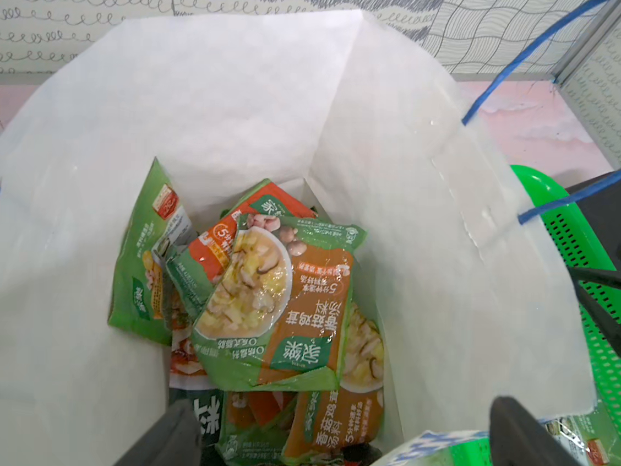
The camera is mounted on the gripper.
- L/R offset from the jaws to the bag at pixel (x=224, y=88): Left by 3.4 in
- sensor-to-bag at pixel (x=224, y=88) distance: 10.6 in
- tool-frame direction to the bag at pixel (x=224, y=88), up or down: Up
